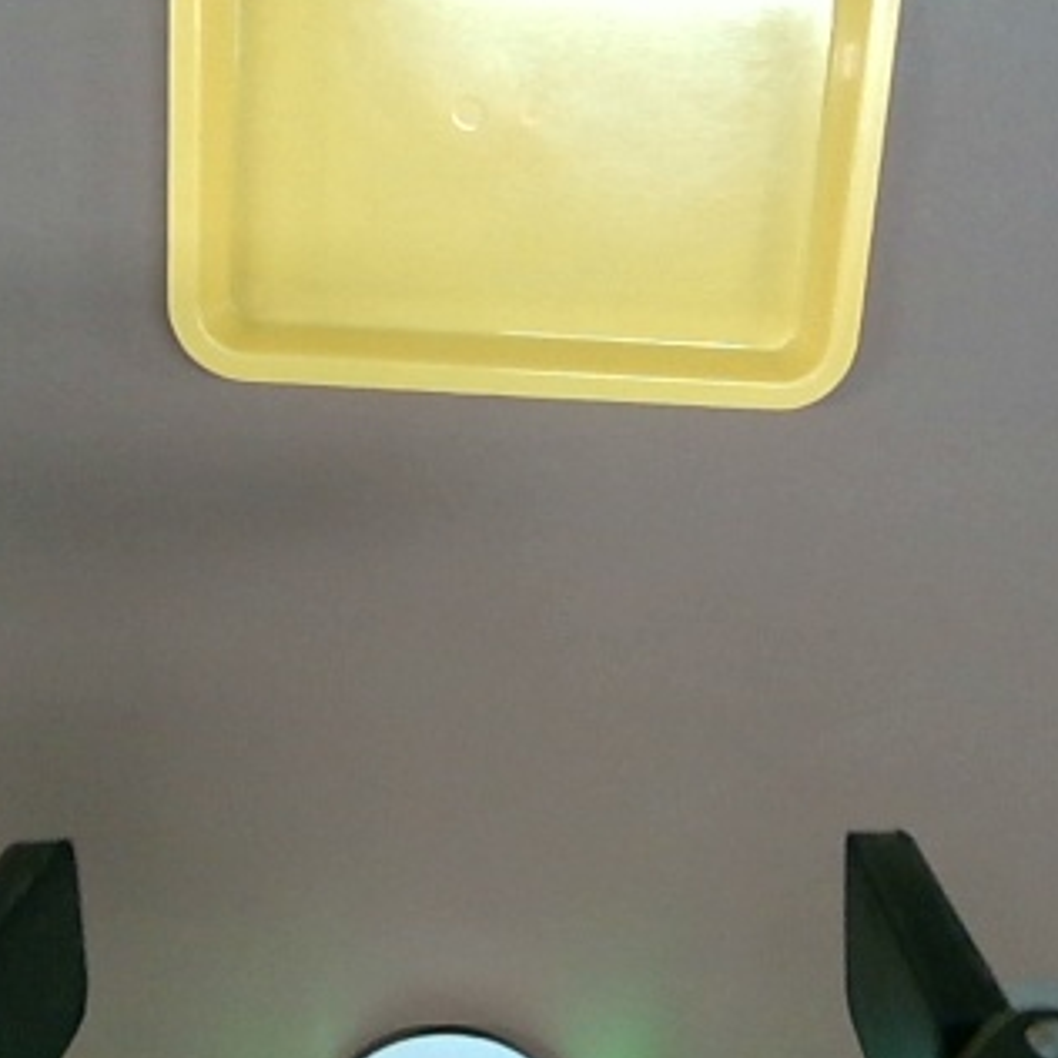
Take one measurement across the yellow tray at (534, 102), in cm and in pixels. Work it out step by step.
Real span: about 33.5 cm
Edges: (169, 83), (884, 125)
Span in the image = sqrt((884 - 169)^2 + (125 - 83)^2) = 716 px
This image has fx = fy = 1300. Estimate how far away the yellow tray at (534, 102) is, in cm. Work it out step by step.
Depth = focal length * real span / span in the image = 1300 * 33.5 / 716 = 60.8 cm
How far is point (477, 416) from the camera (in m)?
0.66
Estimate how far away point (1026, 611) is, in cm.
69.8
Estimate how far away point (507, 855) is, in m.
0.72
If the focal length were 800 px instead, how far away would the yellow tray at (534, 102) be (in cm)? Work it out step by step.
Depth = focal length * real span / span in the image = 800 * 33.5 / 716 = 37.4 cm
